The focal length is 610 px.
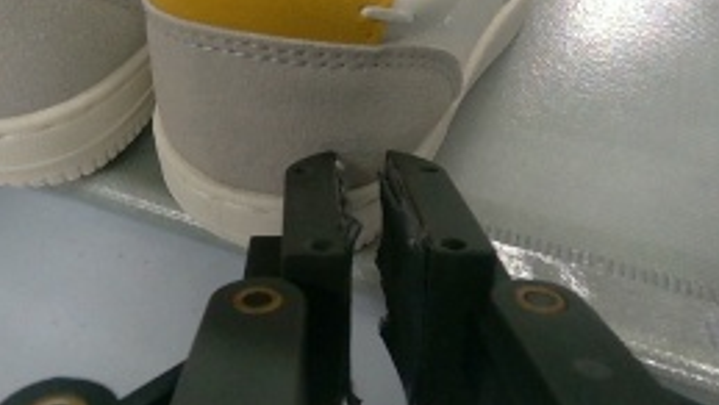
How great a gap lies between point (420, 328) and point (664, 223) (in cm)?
9.7

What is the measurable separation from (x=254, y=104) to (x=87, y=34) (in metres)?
0.06

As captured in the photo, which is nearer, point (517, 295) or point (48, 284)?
point (517, 295)

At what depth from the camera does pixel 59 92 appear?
0.433 feet

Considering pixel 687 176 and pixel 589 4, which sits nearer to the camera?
pixel 687 176

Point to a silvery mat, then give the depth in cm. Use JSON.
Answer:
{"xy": [698, 115], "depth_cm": 16.8}

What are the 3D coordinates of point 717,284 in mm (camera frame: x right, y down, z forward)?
(79, 18, 141)

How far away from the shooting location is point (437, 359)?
78 millimetres

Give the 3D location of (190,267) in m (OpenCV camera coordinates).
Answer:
(-0.040, 0.015, 0.141)

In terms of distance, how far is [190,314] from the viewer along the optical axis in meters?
0.13

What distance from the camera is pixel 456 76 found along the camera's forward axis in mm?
101

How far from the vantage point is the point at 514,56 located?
17.9 centimetres

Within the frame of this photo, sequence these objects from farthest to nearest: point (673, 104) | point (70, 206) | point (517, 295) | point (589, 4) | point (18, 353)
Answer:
point (589, 4), point (673, 104), point (70, 206), point (18, 353), point (517, 295)

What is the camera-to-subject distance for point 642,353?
0.426 feet

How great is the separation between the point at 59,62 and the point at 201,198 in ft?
0.17

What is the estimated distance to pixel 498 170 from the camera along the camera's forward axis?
6.16 inches

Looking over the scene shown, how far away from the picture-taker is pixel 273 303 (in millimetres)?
68

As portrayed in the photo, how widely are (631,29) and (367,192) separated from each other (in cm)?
11.9
